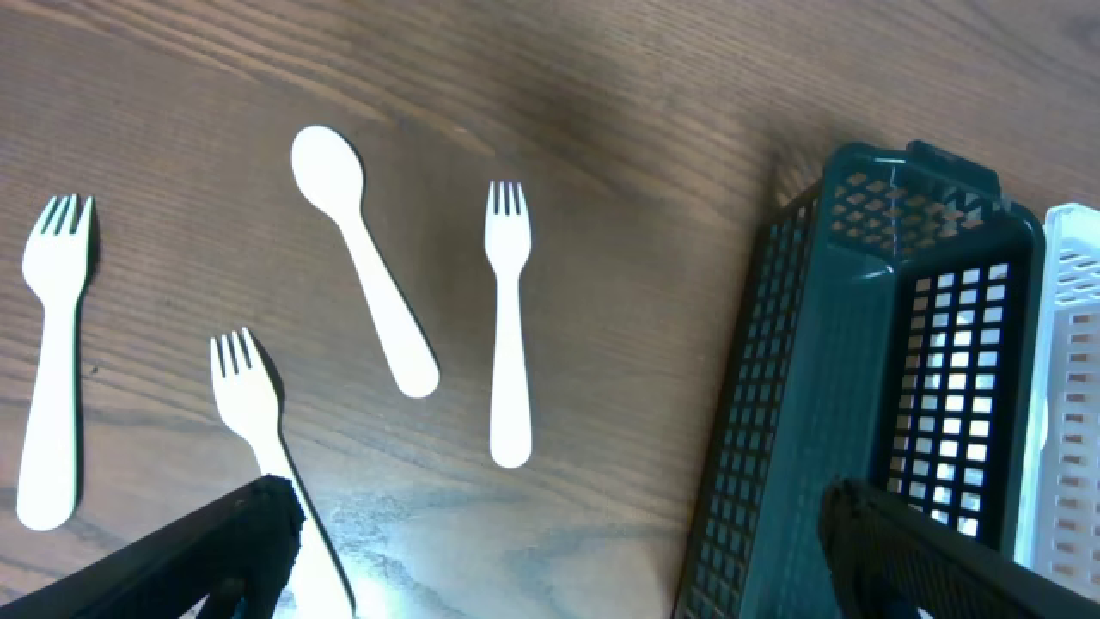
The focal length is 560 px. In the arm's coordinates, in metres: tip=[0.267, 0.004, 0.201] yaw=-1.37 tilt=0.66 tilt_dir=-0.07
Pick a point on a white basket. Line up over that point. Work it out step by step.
White basket: at (1059, 490)
Spot straight below the gripper: (470, 438)
Error right in the picture ≈ 0.369 m
Error up in the picture ≈ -0.031 m
Picture right, in the arm's axes = (cos(yaw), sin(yaw)) = (cos(-1.37), sin(-1.37)) = (0.199, -0.980)
Picture up, in the arm's axes = (-sin(yaw), cos(yaw)) = (0.980, 0.199)
Move = error right × picture right + error up × picture up = 0.369 × (0.199, -0.980) + (-0.031) × (0.980, 0.199) = (0.043, -0.368) m
Target = tip + move = (0.267, 0.004) + (0.043, -0.368) = (0.310, -0.364) m
Length of the move = √(0.043² + (-0.368)²) = 0.371 m
Already lined up (within 0.02 m)? 0.371 ≥ 0.02, so no
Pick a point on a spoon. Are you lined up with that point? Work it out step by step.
Spoon: at (327, 164)
Spot straight below the gripper: (470, 438)
Error right in the picture ≈ -0.084 m
Error up in the picture ≈ 0.147 m
Picture right, in the arm's axes = (cos(yaw), sin(yaw)) = (cos(-1.37), sin(-1.37)) = (0.199, -0.980)
Picture up, in the arm's axes = (-sin(yaw), cos(yaw)) = (0.980, 0.199)
Move = error right × picture right + error up × picture up = -0.084 × (0.199, -0.980) + 0.147 × (0.980, 0.199) = (0.127, 0.112) m
Target = tip + move = (0.267, 0.004) + (0.127, 0.112) = (0.394, 0.116) m
Length of the move = √(0.127² + 0.112²) = 0.169 m
Lined up (within 0.02 m)? 0.169 ≥ 0.02, so no
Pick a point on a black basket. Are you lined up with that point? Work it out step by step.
Black basket: at (880, 377)
Spot straight below the gripper: (470, 438)
Error right in the picture ≈ 0.253 m
Error up in the picture ≈ 0.038 m
Picture right, in the arm's axes = (cos(yaw), sin(yaw)) = (cos(-1.37), sin(-1.37)) = (0.199, -0.980)
Picture up, in the arm's axes = (-sin(yaw), cos(yaw)) = (0.980, 0.199)
Move = error right × picture right + error up × picture up = 0.253 × (0.199, -0.980) + 0.038 × (0.980, 0.199) = (0.088, -0.240) m
Target = tip + move = (0.267, 0.004) + (0.088, -0.240) = (0.355, -0.236) m
Length of the move = √(0.088² + (-0.240)²) = 0.256 m
Lined up (within 0.02 m)? 0.256 ≥ 0.02, so no
